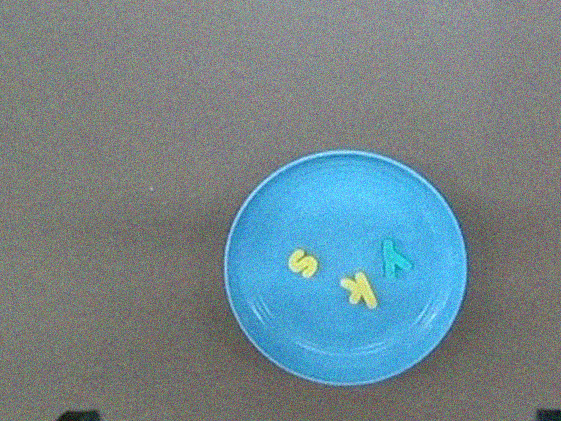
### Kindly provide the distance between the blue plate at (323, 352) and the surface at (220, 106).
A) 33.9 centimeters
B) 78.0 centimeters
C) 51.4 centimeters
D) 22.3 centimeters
D

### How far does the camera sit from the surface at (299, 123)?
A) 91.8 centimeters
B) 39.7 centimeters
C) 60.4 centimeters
C

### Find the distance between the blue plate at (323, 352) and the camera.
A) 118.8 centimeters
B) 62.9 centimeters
B

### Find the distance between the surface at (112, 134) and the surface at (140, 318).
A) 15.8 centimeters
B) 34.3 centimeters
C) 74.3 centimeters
A

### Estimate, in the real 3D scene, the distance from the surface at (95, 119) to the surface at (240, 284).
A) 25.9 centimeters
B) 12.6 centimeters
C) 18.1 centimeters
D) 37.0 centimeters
C

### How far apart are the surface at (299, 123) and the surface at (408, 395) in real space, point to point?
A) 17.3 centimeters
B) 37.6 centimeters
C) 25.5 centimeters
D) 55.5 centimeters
C

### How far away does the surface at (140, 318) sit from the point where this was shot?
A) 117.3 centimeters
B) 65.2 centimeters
B

